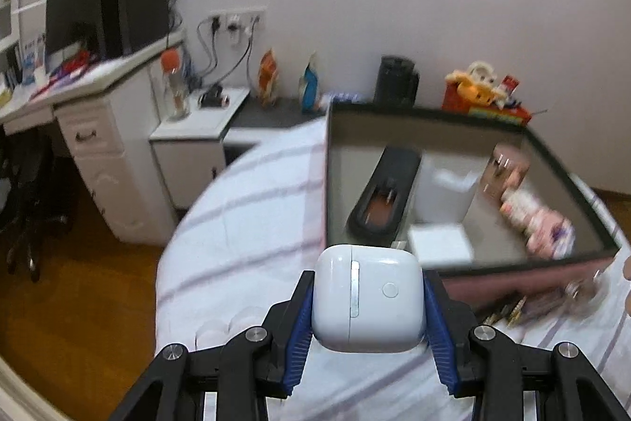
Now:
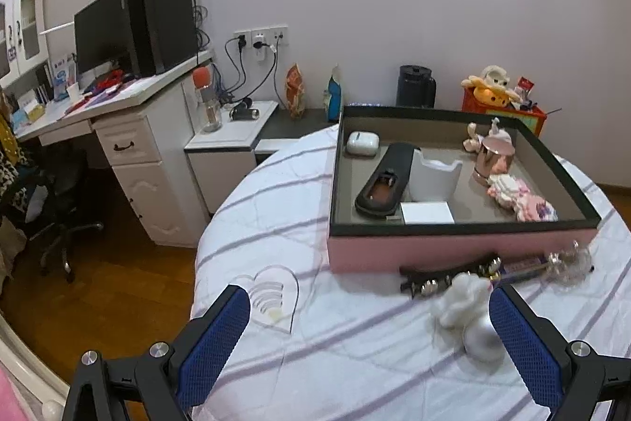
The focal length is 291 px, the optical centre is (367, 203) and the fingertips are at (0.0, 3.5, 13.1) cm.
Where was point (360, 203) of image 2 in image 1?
[356, 225]
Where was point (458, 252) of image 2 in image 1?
[479, 292]
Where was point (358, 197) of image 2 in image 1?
[352, 215]
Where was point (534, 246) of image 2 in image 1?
[556, 280]
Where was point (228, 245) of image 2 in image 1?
[193, 278]
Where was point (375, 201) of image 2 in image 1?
[373, 221]
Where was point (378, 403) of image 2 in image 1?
out of view
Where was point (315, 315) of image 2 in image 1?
[310, 377]
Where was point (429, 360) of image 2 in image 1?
out of view
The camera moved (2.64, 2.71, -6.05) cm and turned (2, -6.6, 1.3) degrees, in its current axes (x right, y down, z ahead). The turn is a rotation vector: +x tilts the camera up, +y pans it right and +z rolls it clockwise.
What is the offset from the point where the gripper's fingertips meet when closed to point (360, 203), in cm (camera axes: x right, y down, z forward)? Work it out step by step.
Same point in image 1: (356, 225)
Lens distortion: small
Corrected for the turn = (356, 225) rotated by (-2, 6.6, -1.3) degrees = (390, 235)
Parallax in y = 235 - 203 = 32 px
Pixels from centre = 235 - 203 = 32 px
Depth = (focal length * move down - pixels from centre * move ahead) / parallax = (291 * 2.71 - 32 * (-6.05)) / 32 = (788.61 - (-193.6)) / 32 = 982.21 / 32 = 30.7 cm
Right of the camera = (x - centre x) * depth / focal length = (360 - 367) * 30.7 / 291 = -0.7 cm
Down from the camera = (y - centre y) * depth / focal length = (203 - 203) * 30.7 / 291 = 0.0 cm
From the fingertips = (right, down, depth) - fingertips = (-0.7, 0.0, 30.7) - (0.0, 3.5, 13.1) = (-0.7, -3.5, 17.6) cm
Between the fingers? no
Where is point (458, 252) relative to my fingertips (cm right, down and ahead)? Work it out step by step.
Same point in image 1: (479, 292)
Lens distortion: too large to triangulate
Depth by eye ≈ 24.1 cm
Right of the camera ≈ 7.9 cm
Down from the camera ≈ 4.2 cm
From the fingertips = (right, down, depth) - fingertips = (7.9, 4.2, 24.1) - (0.0, 3.5, 13.1) = (7.9, 0.7, 11.0) cm
Between the fingers? no
